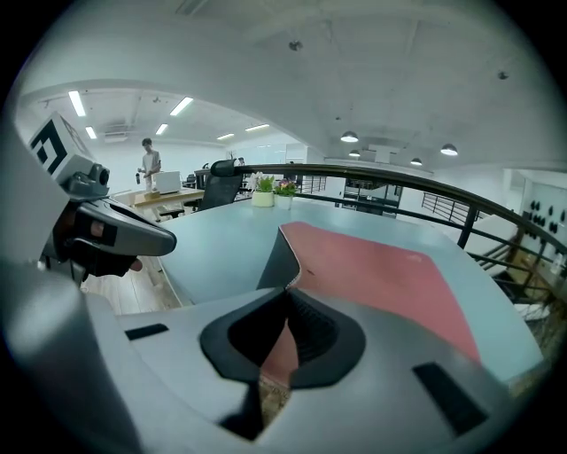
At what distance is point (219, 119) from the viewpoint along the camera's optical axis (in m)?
3.83

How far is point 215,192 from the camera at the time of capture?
1181 mm

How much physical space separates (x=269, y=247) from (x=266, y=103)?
328.9cm

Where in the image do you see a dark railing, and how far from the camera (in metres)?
[400,182], 0.653 metres

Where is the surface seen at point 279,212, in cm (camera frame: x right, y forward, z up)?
(-3.9, 61.5, 5.1)

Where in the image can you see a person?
(150, 163)

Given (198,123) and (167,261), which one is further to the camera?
(198,123)

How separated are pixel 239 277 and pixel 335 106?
16.292 feet

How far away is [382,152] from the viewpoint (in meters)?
4.89

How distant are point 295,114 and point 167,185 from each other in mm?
3613

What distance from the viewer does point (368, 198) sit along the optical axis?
6.79 m

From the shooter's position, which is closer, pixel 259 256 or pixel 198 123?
pixel 259 256

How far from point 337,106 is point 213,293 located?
500.6 cm

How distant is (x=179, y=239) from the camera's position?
323mm

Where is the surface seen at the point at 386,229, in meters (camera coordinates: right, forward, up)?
(0.416, 0.486, -0.025)

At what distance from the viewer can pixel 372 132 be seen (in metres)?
4.29

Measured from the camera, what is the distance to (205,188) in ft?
4.09

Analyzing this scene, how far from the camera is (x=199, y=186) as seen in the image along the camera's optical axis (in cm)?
169.4

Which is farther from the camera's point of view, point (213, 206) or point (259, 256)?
point (213, 206)
